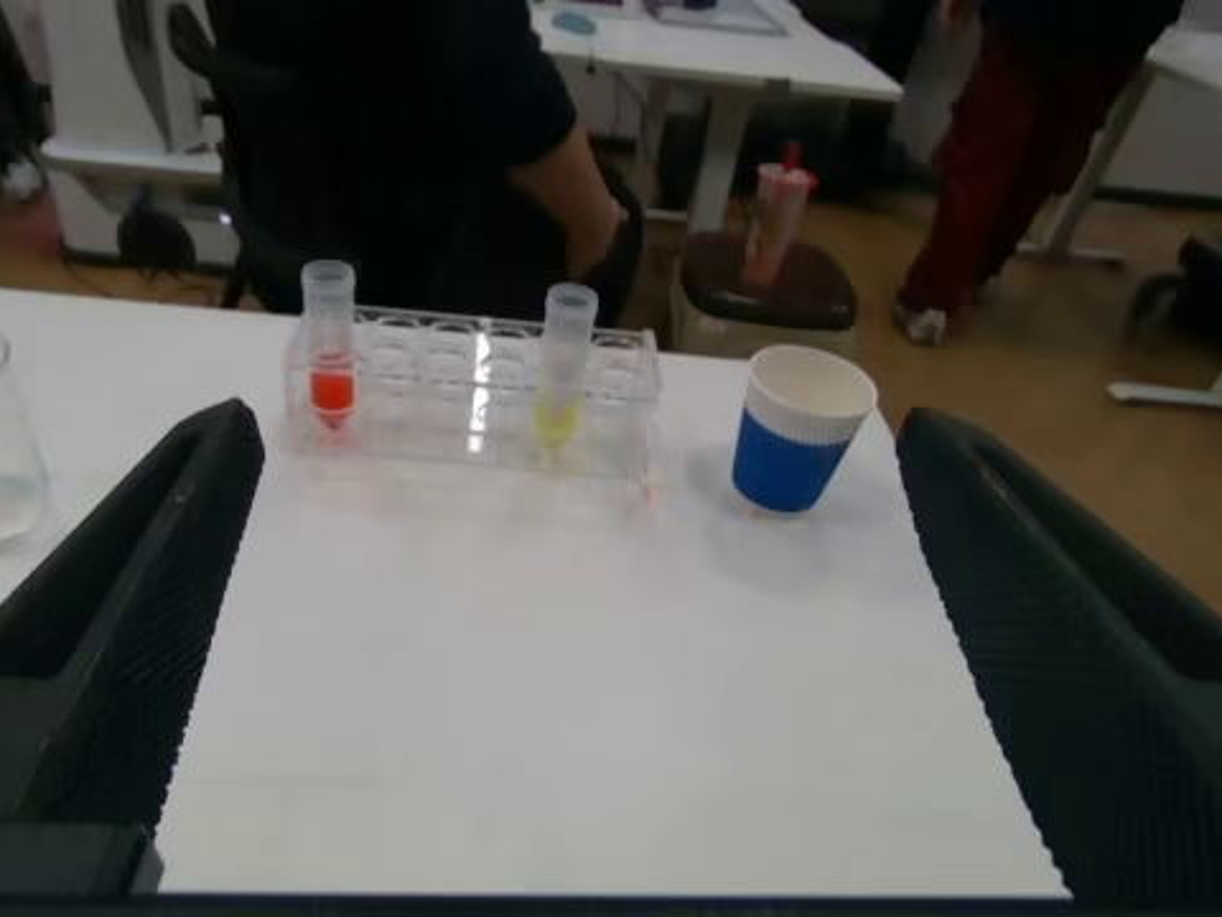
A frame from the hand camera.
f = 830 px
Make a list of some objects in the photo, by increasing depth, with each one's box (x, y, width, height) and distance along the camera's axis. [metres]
1. blue paper cup: [733, 346, 145, 169], 0.474 m
2. plastic centrifuge tube: [300, 260, 56, 170], 0.480 m
3. plastic centrifuge tube: [535, 283, 63, 168], 0.488 m
4. clear test tube rack: [285, 308, 377, 176], 0.552 m
5. black office chair: [168, 3, 181, 310], 1.192 m
6. brown stool: [670, 234, 188, 125], 1.339 m
7. white desk: [535, 0, 366, 232], 1.509 m

